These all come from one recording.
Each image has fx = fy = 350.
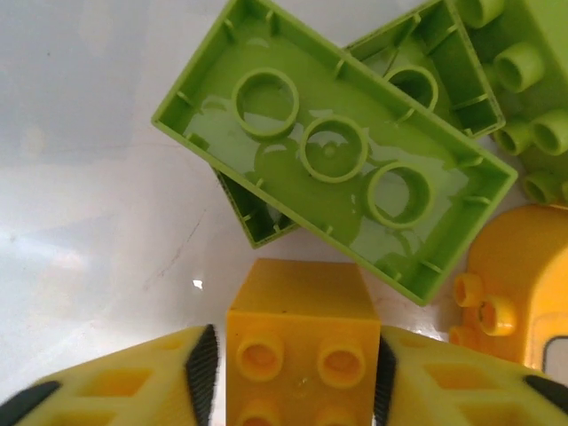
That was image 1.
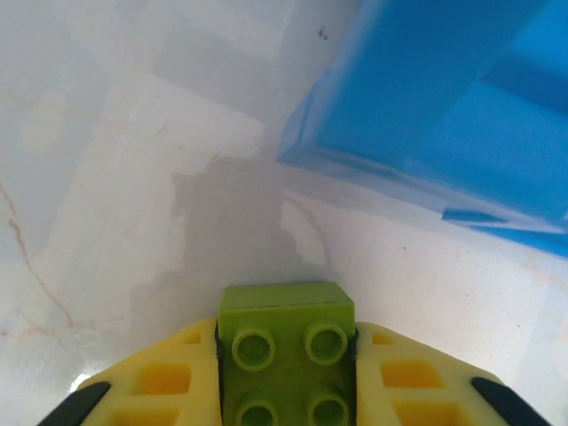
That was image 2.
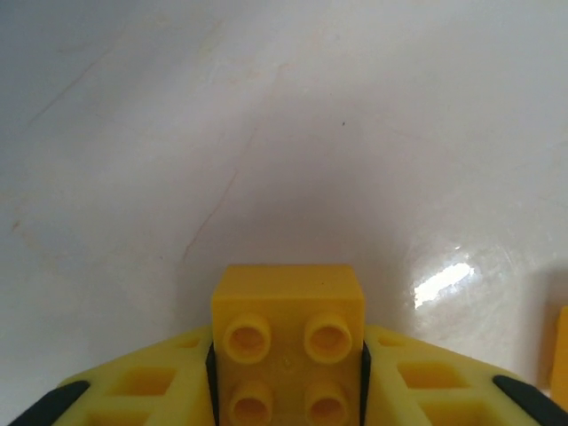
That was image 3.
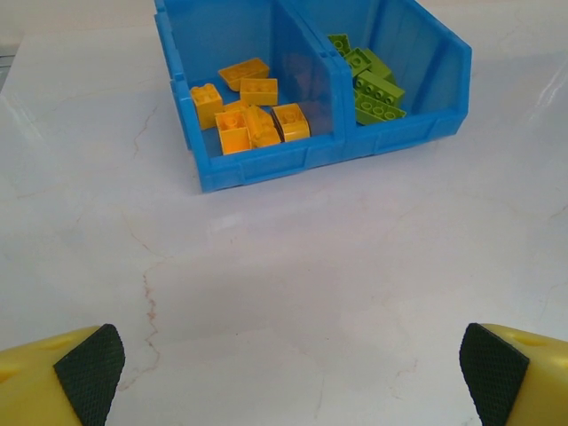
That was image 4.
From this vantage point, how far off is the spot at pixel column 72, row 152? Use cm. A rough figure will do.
41

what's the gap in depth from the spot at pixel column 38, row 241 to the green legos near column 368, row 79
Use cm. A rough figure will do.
12

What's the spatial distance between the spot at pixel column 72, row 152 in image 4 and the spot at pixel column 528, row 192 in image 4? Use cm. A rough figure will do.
53

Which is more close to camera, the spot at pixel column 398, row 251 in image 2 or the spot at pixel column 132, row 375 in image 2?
spot at pixel column 132, row 375 in image 2

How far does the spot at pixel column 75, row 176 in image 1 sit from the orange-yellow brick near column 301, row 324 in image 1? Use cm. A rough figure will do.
9

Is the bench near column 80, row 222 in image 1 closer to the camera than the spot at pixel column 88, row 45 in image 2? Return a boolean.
False

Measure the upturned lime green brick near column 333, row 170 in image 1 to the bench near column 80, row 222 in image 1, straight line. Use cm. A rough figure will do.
9

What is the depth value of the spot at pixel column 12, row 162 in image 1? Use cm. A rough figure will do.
11

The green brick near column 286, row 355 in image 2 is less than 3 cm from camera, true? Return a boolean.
False

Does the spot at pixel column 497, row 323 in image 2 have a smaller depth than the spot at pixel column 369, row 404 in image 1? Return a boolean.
False

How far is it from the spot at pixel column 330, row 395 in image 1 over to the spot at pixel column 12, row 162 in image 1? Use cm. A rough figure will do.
12

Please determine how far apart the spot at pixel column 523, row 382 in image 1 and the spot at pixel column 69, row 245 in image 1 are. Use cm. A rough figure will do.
13

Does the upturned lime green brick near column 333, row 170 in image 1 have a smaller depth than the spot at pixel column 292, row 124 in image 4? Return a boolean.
True

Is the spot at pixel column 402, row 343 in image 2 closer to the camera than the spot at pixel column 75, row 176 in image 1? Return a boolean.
True

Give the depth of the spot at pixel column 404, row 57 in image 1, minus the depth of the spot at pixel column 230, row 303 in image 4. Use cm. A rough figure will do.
-22

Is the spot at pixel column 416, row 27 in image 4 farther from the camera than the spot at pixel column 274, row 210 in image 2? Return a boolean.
True

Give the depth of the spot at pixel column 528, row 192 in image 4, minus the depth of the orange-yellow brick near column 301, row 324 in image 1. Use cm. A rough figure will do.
33

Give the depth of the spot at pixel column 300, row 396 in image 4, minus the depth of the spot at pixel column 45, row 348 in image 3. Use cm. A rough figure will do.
17

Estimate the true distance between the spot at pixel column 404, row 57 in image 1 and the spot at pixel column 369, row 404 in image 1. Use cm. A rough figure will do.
8

